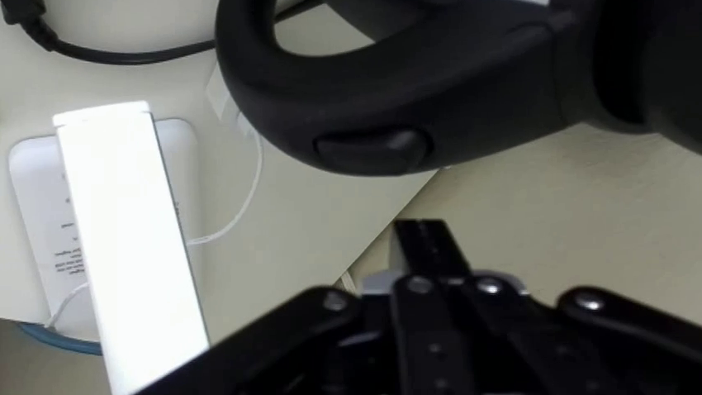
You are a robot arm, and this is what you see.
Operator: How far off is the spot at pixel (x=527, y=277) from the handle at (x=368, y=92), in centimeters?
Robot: About 33 centimetres
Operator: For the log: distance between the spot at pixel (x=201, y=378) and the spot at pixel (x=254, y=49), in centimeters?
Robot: About 13 centimetres
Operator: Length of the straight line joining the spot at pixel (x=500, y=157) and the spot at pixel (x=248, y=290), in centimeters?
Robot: About 24 centimetres
